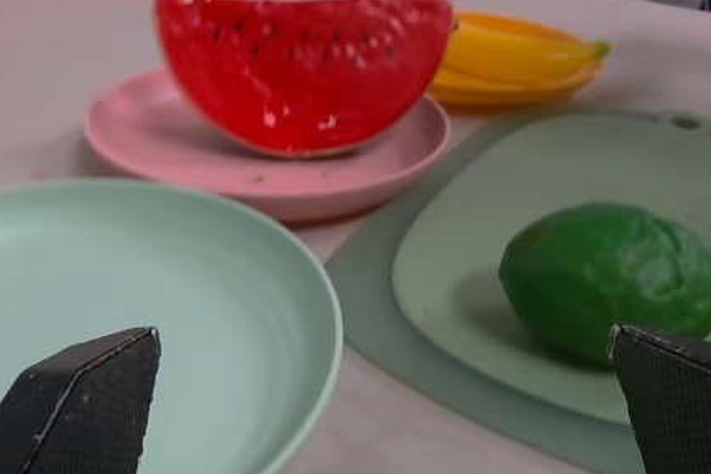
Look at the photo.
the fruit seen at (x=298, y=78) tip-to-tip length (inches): 5.2
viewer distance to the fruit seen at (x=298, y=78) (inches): 13.4
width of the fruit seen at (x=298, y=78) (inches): 3.1
